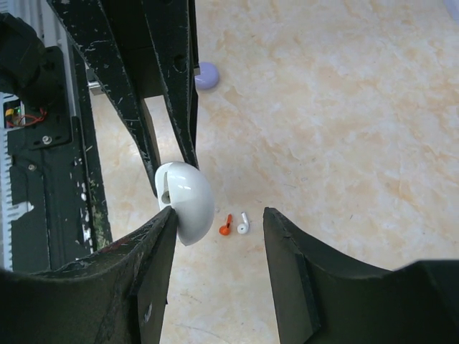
Relative to the gripper, the white earbud seen at <183, 189> is on the left.
Ignoring sideways offset, the white earbud seen at <183, 189> is ahead of the fingertips along the tool axis by 12 mm.
